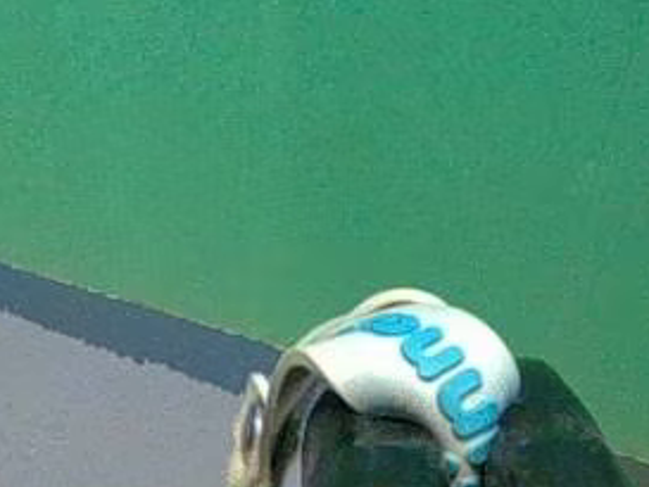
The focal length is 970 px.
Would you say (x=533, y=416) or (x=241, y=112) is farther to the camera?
(x=241, y=112)

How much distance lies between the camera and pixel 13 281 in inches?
12.93

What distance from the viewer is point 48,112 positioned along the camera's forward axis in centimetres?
27.7

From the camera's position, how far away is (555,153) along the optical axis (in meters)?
0.23

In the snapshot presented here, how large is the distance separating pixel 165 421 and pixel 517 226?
0.16 metres

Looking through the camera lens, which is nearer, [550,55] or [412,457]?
[412,457]

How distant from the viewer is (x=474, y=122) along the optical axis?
0.757 ft

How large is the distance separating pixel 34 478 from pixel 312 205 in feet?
0.67

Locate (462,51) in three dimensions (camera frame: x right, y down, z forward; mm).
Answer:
(31, -43, 224)

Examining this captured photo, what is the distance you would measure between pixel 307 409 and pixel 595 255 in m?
0.16

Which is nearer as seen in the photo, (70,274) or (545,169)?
(545,169)

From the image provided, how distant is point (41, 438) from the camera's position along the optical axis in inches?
14.70

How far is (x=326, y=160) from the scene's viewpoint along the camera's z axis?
25.0 cm

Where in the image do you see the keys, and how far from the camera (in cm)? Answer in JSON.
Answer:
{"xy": [407, 357], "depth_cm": 8.3}

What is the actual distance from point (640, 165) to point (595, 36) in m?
0.03

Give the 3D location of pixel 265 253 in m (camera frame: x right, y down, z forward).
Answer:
(-0.017, 0.003, 0.273)

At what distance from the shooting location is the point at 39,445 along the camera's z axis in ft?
1.23

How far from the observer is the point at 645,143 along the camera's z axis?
0.716ft
